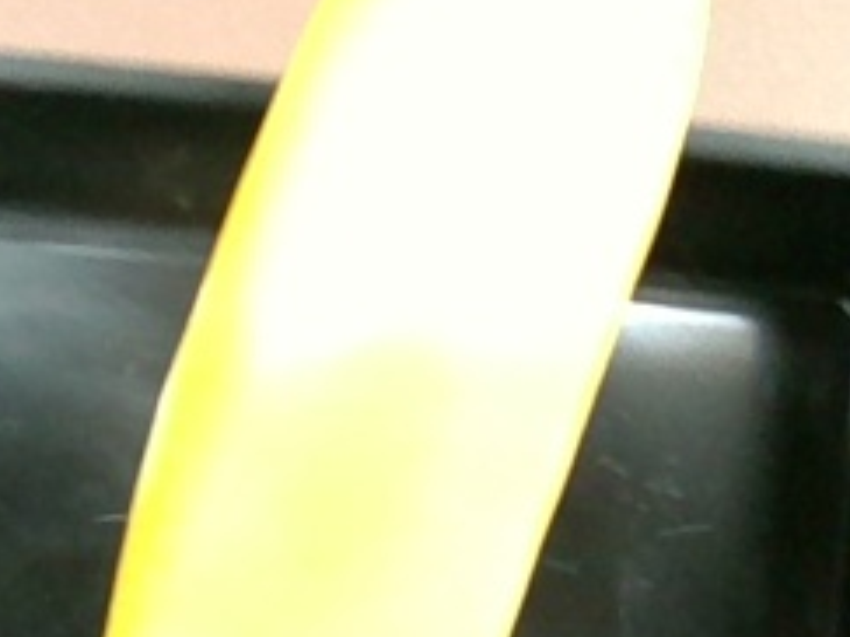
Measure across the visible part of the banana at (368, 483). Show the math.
Physical span ≈ 3.5 cm
Edges: (152, 432), (550, 526)
Apparent span = √((550 - 152)² + (526 - 432)²) = 409 px
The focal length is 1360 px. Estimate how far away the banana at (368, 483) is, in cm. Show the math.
Depth = focal length · physical span / apparent span = 1360 · 3.5 / 409 = 11.6 cm
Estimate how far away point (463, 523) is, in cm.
11.2
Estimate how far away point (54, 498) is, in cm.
26.6
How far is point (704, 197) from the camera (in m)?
0.210
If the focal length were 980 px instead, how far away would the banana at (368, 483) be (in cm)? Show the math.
Depth = focal length · physical span / apparent span = 980 · 3.5 / 409 = 8.4 cm
